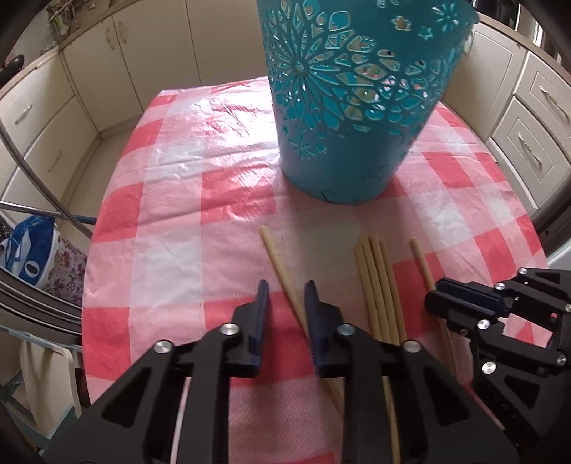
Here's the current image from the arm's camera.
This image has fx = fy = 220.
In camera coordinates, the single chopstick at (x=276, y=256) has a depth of 5.6 inches.
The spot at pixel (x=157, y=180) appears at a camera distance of 6.7 inches.
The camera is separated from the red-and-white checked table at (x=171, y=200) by 6.3 inches.
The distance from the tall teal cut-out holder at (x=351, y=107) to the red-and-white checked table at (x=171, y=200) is 5.8 inches.
